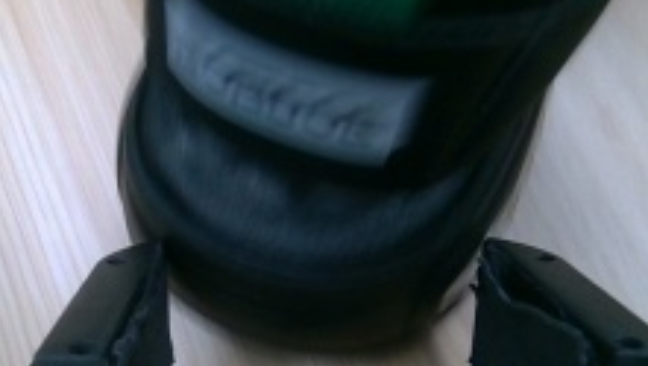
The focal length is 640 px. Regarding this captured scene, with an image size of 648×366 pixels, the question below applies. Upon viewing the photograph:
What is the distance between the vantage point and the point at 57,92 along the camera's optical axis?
144 mm

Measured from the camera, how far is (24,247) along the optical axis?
13.1cm

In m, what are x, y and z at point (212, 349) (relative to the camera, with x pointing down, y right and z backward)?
(0.033, -0.022, -0.122)

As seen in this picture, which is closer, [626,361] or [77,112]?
[626,361]

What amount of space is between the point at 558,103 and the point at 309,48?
3.48 inches

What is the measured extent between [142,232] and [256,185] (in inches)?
1.08

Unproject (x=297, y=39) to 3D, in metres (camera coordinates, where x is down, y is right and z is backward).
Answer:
(-0.014, -0.003, -0.064)

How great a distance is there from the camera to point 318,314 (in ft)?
0.296

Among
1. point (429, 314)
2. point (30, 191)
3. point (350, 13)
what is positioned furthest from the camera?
point (30, 191)

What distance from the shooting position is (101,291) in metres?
0.078

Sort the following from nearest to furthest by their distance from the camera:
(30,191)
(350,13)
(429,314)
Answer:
(350,13) → (429,314) → (30,191)

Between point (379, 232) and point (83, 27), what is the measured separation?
10.1 cm

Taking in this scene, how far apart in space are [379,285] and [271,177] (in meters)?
0.022

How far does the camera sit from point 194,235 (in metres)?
0.088

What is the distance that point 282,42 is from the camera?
2.56 inches

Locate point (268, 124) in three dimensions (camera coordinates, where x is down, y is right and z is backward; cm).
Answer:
(-0.7, -0.7, -7.4)

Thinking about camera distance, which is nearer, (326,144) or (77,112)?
(326,144)

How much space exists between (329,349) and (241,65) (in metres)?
0.066

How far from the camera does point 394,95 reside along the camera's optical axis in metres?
0.068

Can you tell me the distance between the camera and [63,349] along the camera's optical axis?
0.065m

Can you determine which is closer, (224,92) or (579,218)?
(224,92)

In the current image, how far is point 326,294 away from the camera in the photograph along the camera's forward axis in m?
0.087

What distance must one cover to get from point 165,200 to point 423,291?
0.129 feet
